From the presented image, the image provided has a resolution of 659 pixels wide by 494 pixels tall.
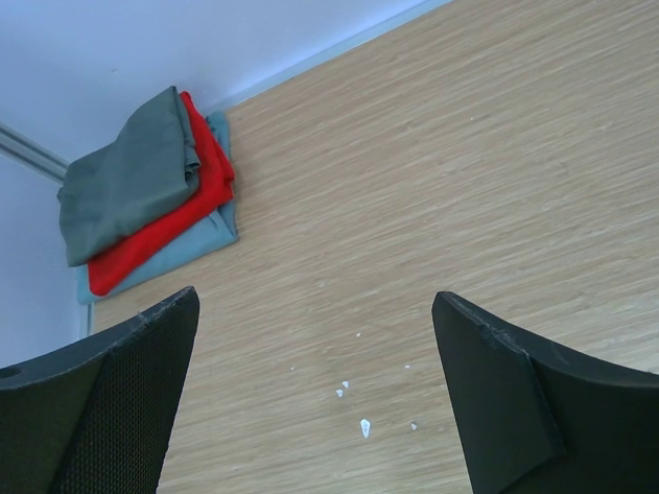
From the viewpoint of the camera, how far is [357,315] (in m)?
0.435

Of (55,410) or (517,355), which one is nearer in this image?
(55,410)

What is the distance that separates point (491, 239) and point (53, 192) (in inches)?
26.39

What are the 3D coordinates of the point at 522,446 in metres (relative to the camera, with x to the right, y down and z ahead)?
(0.041, 0.042, 0.085)

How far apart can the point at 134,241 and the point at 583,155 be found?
1.664 ft

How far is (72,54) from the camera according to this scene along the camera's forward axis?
529 millimetres

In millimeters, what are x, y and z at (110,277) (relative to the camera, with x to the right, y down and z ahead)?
(-276, 38, 511)

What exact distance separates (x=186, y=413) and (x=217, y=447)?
0.058 metres

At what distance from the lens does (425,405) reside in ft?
1.251

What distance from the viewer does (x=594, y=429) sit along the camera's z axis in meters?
0.063

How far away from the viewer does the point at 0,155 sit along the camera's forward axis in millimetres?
599

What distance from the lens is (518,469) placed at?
87 mm

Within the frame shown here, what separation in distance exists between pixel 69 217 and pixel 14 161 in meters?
0.202

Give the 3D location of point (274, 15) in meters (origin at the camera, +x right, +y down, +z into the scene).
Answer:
(-0.073, -0.306, 0.540)

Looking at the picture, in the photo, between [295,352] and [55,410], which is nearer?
[55,410]

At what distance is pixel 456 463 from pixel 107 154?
556 millimetres

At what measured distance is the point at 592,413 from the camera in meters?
0.064

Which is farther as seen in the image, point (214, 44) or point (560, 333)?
point (214, 44)

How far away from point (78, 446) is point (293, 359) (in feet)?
1.242

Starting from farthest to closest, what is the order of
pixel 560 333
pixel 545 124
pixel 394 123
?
pixel 394 123
pixel 545 124
pixel 560 333

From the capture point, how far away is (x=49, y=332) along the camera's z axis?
0.572 metres

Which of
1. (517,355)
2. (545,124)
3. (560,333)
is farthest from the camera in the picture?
(545,124)

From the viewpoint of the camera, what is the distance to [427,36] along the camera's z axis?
0.535m
